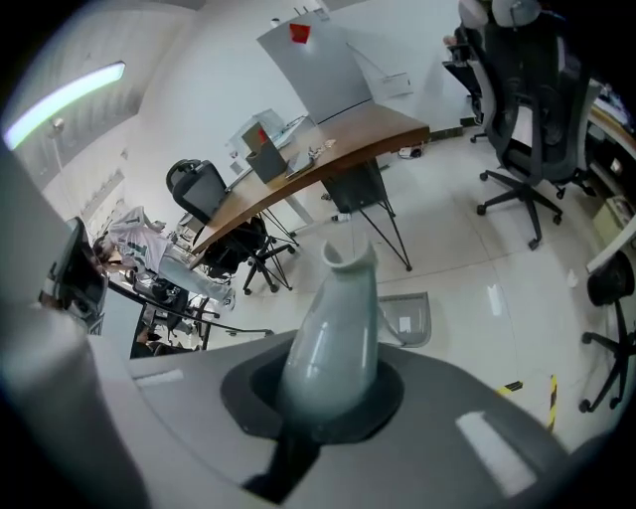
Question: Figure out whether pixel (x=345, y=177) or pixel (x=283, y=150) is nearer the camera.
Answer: pixel (x=283, y=150)

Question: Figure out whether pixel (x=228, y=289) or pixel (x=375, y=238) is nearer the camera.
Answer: pixel (x=375, y=238)

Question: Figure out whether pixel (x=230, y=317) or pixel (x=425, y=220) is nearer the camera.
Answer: pixel (x=425, y=220)

